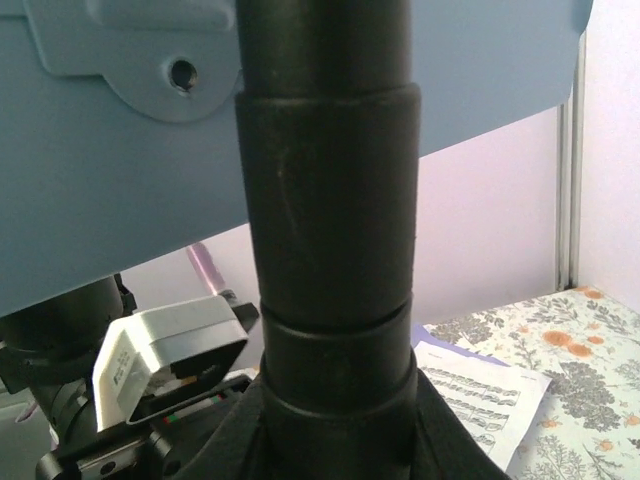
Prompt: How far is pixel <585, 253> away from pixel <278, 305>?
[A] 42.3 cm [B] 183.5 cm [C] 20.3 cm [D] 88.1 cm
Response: [D]

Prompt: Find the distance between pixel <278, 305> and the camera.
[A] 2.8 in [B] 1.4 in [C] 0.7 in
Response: [A]

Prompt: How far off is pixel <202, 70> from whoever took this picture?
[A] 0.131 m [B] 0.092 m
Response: [B]

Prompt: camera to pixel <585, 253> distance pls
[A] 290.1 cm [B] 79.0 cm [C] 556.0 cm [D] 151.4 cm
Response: [B]

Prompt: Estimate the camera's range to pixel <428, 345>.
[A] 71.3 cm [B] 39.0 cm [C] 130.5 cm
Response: [A]

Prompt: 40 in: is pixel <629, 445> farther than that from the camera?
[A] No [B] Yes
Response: [A]

